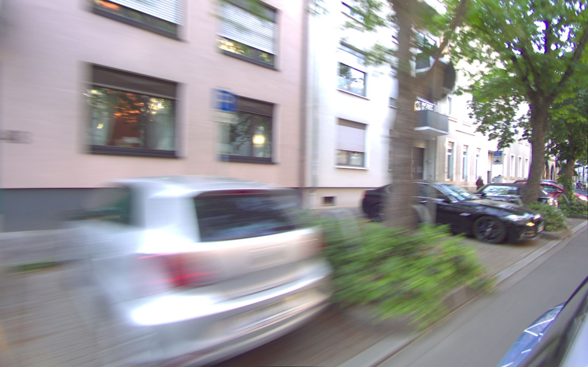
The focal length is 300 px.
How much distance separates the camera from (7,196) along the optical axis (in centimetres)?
593

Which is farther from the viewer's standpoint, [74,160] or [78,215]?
[74,160]

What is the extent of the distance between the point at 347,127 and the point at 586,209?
11.2 metres

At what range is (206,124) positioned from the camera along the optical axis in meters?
8.51

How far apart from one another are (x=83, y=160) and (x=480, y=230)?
9382 millimetres

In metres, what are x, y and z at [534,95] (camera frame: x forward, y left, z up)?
(9.42, -7.57, 2.51)

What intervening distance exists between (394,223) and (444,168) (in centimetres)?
1107

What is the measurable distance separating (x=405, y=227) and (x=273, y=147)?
476cm

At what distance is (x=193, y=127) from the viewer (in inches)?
325

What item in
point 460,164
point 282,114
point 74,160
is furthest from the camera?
point 460,164

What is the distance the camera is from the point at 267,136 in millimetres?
10632

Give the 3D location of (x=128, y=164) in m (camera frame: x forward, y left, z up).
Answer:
(7.26, 3.87, 0.35)

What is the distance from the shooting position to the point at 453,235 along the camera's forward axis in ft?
25.5

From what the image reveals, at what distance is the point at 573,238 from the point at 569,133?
8.26 metres

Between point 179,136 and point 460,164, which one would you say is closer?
point 179,136

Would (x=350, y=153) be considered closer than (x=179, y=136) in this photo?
No

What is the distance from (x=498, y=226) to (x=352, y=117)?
690 cm

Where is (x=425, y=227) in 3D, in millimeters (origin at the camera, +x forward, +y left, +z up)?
(8913, -3965, -1343)

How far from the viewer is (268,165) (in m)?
9.94

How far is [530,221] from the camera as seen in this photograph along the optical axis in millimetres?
6945

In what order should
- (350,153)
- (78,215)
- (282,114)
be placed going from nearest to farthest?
(78,215) → (282,114) → (350,153)

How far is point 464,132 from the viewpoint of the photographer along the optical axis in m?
20.4

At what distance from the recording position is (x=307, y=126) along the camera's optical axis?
11.0 m
